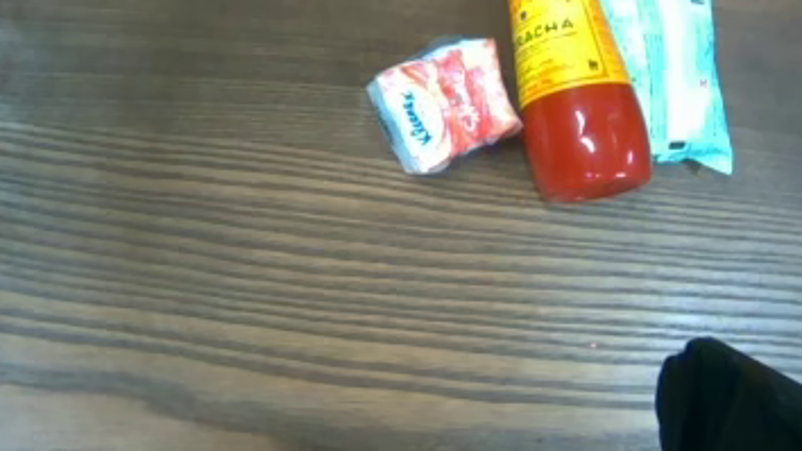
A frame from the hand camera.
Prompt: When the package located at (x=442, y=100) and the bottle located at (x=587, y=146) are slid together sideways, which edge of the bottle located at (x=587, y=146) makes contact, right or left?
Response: left

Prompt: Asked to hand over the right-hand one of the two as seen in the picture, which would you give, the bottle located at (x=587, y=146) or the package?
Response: the bottle

